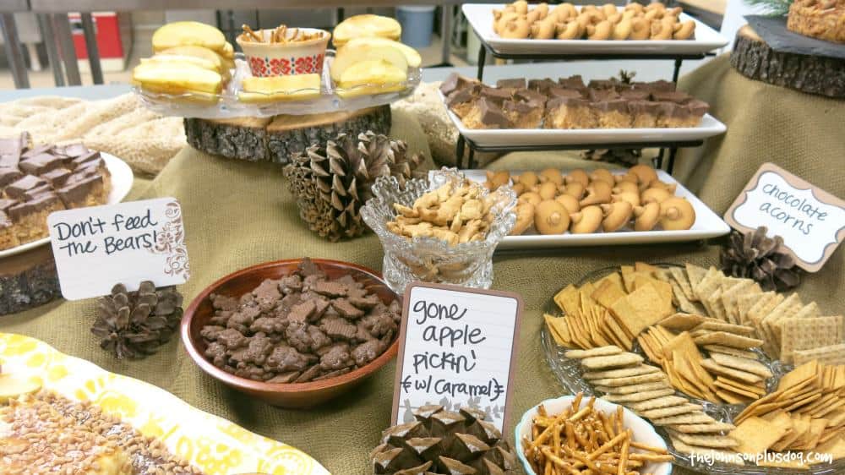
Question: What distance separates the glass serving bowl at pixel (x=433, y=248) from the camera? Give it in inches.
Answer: The distance between the lens and the glass serving bowl at pixel (x=433, y=248) is 32 in.

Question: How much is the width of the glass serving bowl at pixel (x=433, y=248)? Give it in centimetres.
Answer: Edge to edge, the glass serving bowl at pixel (x=433, y=248) spans 13 cm.

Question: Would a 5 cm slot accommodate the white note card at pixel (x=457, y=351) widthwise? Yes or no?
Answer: No.

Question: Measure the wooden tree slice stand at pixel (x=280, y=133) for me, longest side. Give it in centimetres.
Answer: Judging from the image, the wooden tree slice stand at pixel (x=280, y=133) is about 25 cm long.

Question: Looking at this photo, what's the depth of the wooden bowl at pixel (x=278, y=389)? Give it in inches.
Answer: Measured from the camera, the wooden bowl at pixel (x=278, y=389) is 29 in away.

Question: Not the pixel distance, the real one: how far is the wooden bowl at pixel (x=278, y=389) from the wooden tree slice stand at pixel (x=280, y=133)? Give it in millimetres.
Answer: distance from the wooden bowl at pixel (x=278, y=389) to the wooden tree slice stand at pixel (x=280, y=133) is roughly 401 mm

